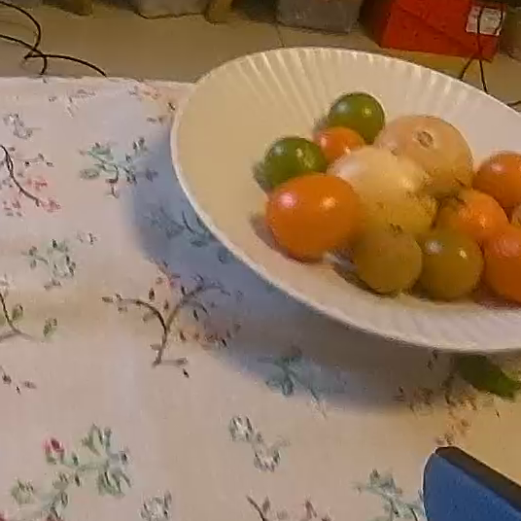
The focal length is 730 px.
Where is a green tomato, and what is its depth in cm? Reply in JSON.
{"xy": [292, 158], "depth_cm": 30.6}
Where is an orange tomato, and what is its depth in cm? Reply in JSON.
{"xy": [313, 216], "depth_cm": 27.0}
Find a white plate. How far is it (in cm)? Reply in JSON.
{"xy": [264, 97], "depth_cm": 35.1}
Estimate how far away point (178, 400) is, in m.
0.261
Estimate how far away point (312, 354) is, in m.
0.283
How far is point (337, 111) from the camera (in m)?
0.343
